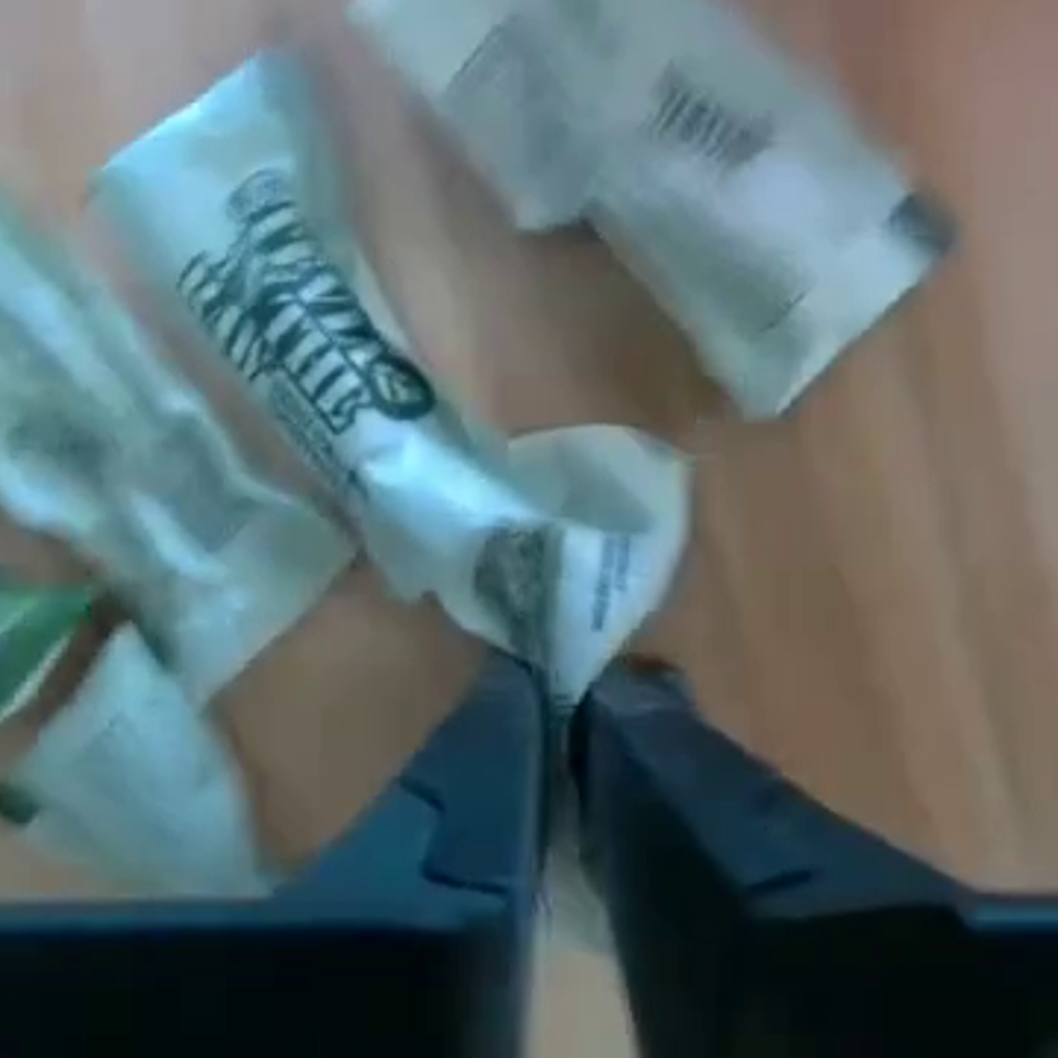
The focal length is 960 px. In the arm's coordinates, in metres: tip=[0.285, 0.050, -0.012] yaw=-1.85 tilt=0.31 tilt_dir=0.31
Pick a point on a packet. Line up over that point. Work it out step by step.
Packet: at (530, 527)
Spot straight below the gripper: (572, 689)
Gap right in the image ≈ -0.005 m
Gap up in the image ≈ 0.020 m
Image right, in the arm's axes = (cos(yaw), sin(yaw)) = (cos(-1.85), sin(-1.85)) = (-0.276, -0.961)
Image up, in the arm's axes = (-sin(yaw), cos(yaw)) = (0.961, -0.276)
Move = gap right · image right + gap up · image up = -0.005 · (-0.276, -0.961) + 0.020 · (0.961, -0.276) = (0.021, -0.001) m
Goal = tip + move = (0.285, 0.050) + (0.021, -0.001) = (0.306, 0.049) m
Length of the move = √(0.021² + (-0.001)²) = 0.021 m
Lined up before the move (within 0.02 m)? 0.021 ≥ 0.02, so no
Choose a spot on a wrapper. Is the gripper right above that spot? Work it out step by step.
Wrapper: at (633, 119)
Spot straight below the gripper: (572, 689)
Gap right in the image ≈ 0.005 m
Gap up in the image ≈ 0.062 m
Image right, in the arm's axes = (cos(yaw), sin(yaw)) = (cos(-1.85), sin(-1.85)) = (-0.276, -0.961)
Image up, in the arm's axes = (-sin(yaw), cos(yaw)) = (0.961, -0.276)
Move = gap right · image right + gap up · image up = 0.005 · (-0.276, -0.961) + 0.062 · (0.961, -0.276) = (0.058, -0.022) m
Goal = tip + move = (0.285, 0.050) + (0.058, -0.022) = (0.343, 0.028) m
Length of the move = √(0.058² + (-0.022)²) = 0.062 m
Lined up (within 0.02 m)? 0.062 ≥ 0.02, so no
